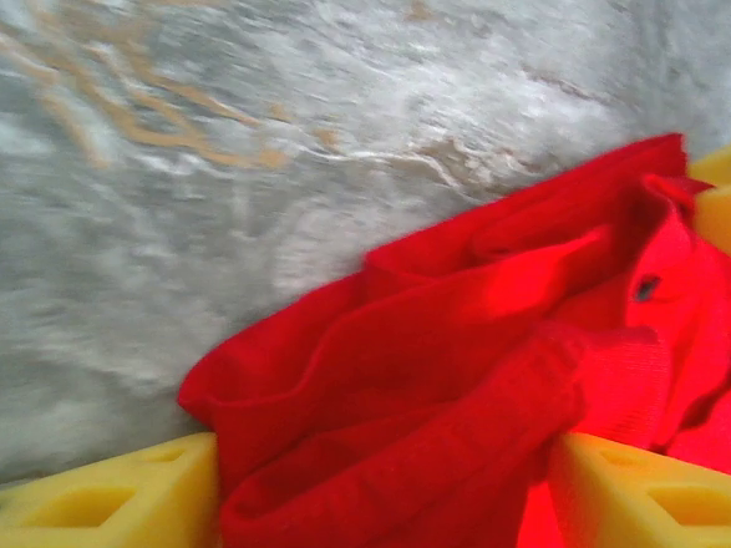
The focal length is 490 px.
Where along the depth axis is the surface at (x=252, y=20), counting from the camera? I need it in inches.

4.1

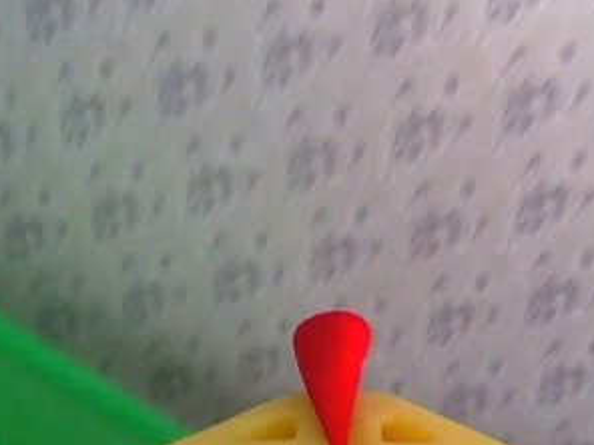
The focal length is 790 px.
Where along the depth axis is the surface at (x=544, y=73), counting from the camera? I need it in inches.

22.4

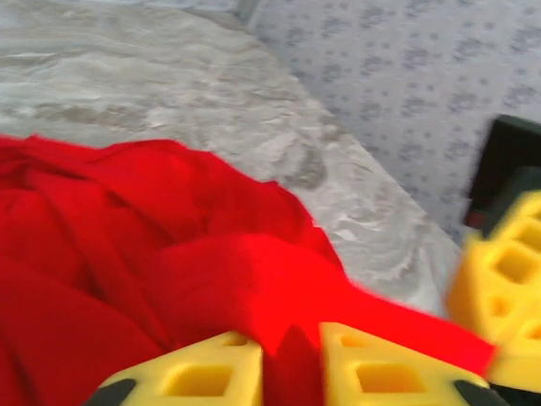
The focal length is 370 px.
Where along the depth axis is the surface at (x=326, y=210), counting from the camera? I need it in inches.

20.9

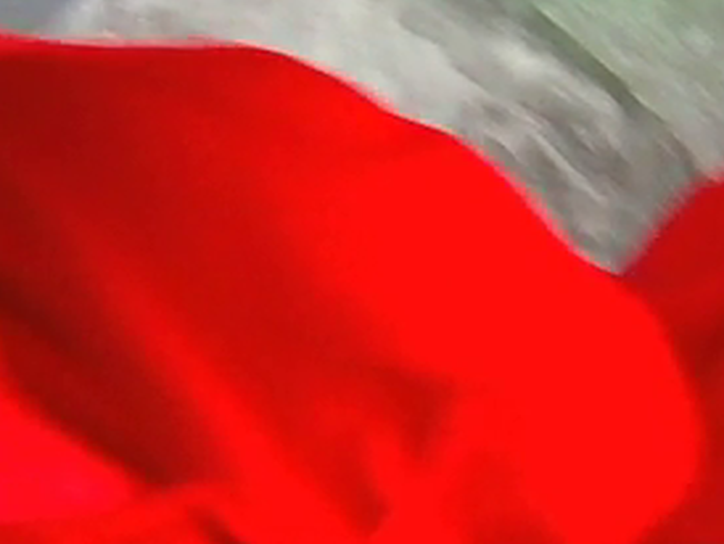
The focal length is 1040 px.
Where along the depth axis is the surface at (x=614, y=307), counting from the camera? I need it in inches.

5.7

